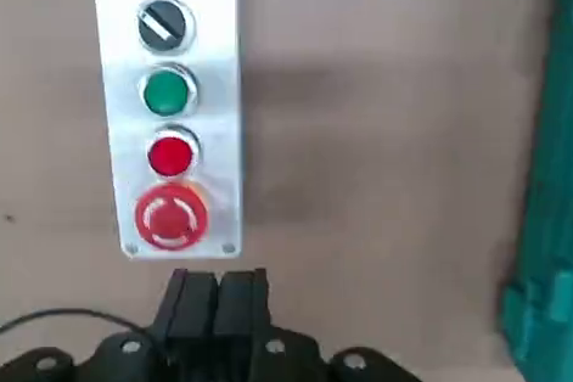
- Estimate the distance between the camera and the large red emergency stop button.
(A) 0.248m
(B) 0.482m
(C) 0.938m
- (A) 0.248m
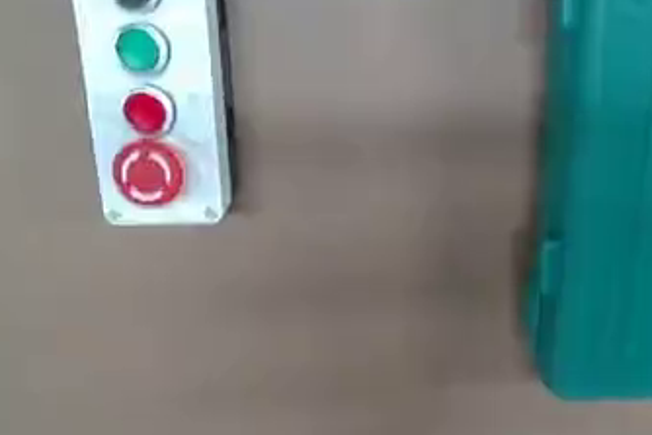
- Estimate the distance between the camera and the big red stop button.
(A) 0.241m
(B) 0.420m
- (B) 0.420m
